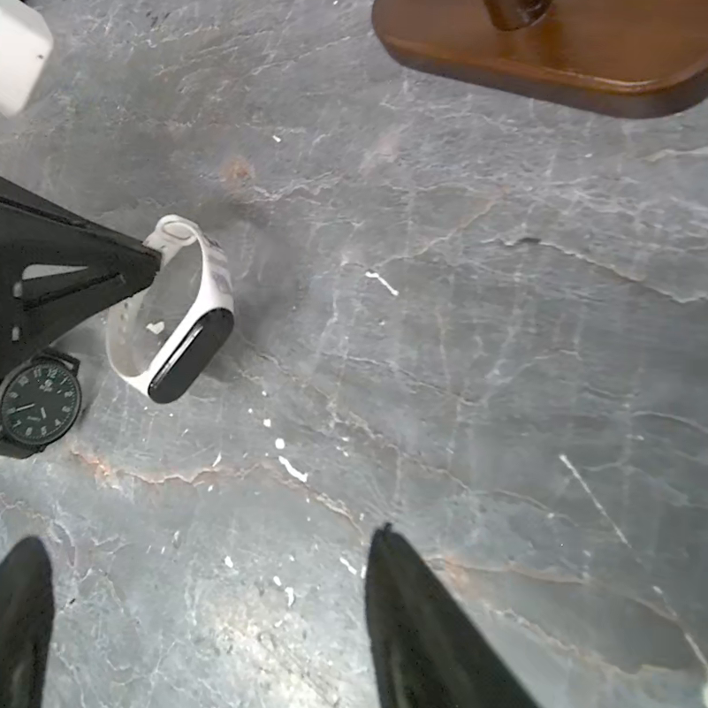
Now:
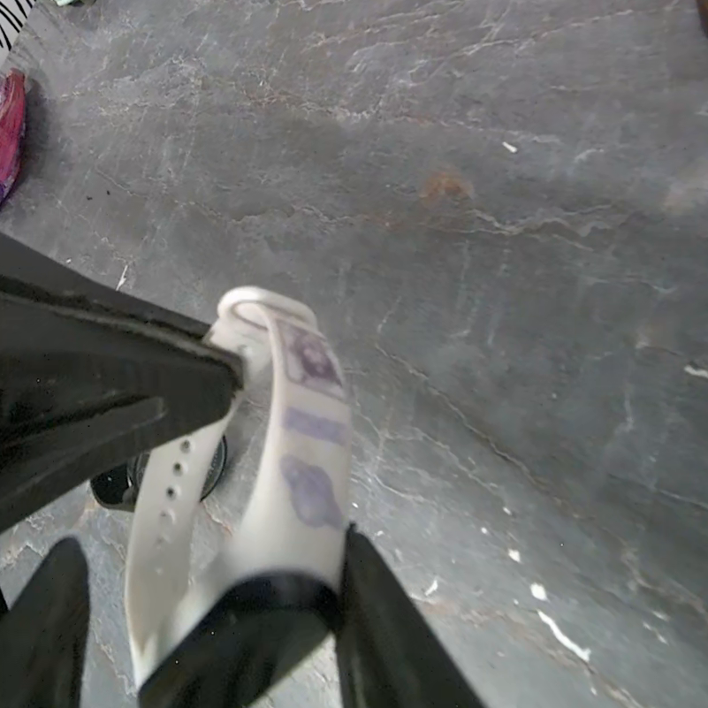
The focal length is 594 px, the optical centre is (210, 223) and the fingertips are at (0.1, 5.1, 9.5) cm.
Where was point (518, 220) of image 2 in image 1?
[279, 189]
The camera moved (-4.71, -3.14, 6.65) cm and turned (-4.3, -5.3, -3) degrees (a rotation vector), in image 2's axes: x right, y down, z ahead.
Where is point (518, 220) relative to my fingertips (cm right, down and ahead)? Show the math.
In image 1: (279, 189)
Lens distortion: small
Without the rotation = (279, 189) rotated by (4.3, 5.3, 3) degrees = (339, 148)
Parallax in x = 339 - 518 = -179 px
Pixels from centre = 339 - 210 = 129 px
Depth = (focal length * move right - pixels from centre * move ahead) / parallax = (594 * (-4.71) - 129 * 6.65) / (-179) = (-2797.74 - 857.85) / (-179) = -3655.59 / (-179) = 20.4 cm
Right of the camera = (x - centre x) * depth / focal length = (518 - 210) * 20.4 / 594 = 10.6 cm
Down from the camera = (y - centre y) * depth / focal length = (220 - 223) * 20.4 / 594 = -0.1 cm
Offset = (right, down, depth) - fingertips = (10.6, -0.1, 20.4) - (0.1, 5.1, 9.5) = (10.5, -5.2, 10.9) cm
Between the fingers? no
